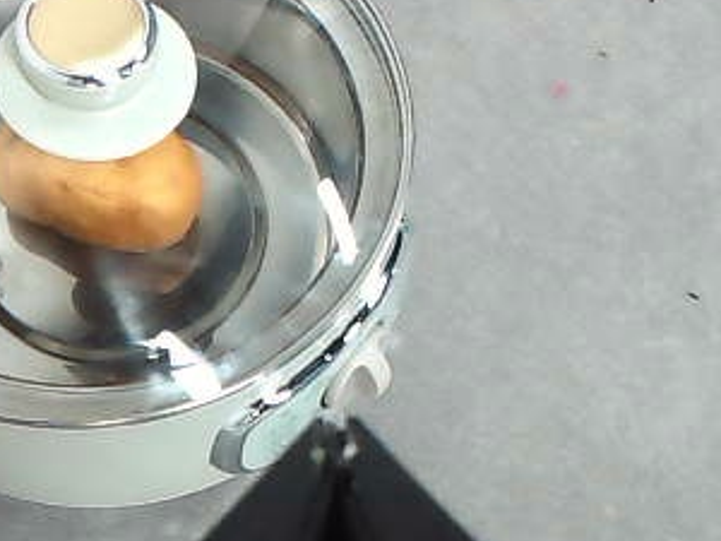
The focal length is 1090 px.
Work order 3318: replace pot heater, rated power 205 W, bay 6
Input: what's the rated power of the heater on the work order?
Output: 205 W
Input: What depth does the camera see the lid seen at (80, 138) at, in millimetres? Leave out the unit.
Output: 366
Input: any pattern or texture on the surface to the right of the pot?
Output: It's mottled, with a few small dark specks and a pink spot.
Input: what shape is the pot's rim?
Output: round
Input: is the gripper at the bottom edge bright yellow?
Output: No, the gripper is black.
